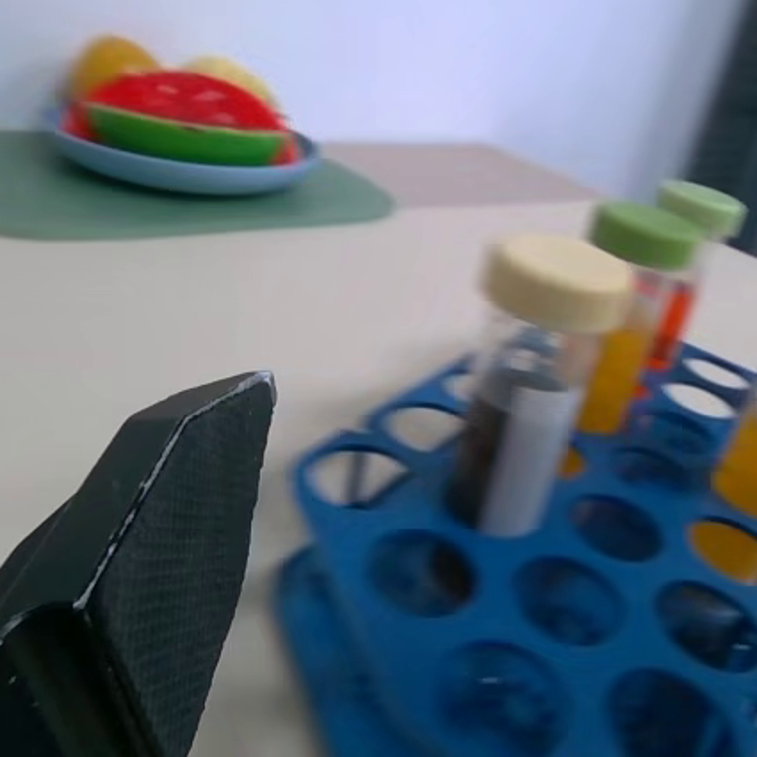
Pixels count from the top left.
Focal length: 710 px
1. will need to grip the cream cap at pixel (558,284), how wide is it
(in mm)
That'd be about 36 millimeters.
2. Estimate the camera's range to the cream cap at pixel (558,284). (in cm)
16.6 centimeters.
